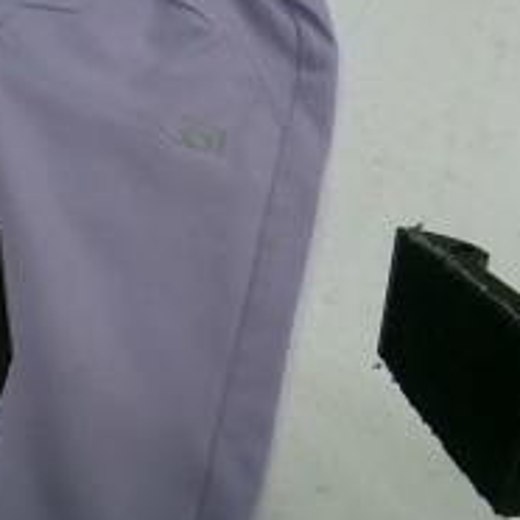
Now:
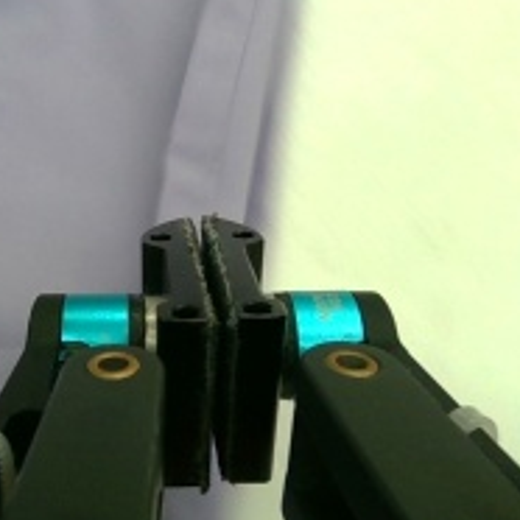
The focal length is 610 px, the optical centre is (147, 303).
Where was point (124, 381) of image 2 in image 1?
on the gripper
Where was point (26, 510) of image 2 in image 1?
on the gripper
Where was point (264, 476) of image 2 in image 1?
on the gripper
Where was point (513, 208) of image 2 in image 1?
hidden
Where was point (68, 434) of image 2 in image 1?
on the gripper
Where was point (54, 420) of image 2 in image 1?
on the gripper
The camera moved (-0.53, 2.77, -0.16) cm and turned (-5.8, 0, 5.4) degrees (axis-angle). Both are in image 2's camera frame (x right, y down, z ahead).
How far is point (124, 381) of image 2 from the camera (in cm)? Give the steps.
In image 1: it moves with the camera, so can't triangulate
Depth ~ 7.3 cm
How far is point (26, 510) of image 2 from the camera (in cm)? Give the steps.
In image 1: it moves with the camera, so can't triangulate
Depth ~ 5.4 cm
